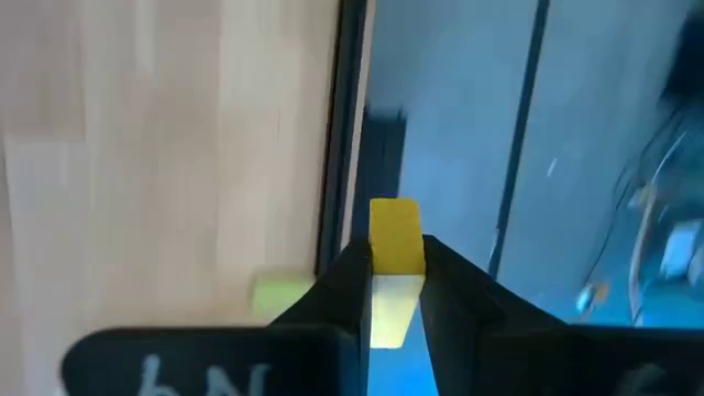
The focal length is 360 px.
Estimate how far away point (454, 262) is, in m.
0.08
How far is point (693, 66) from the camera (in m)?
2.07
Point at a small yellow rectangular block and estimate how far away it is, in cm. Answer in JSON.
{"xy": [394, 213], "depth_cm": 10.2}
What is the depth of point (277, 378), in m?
0.04
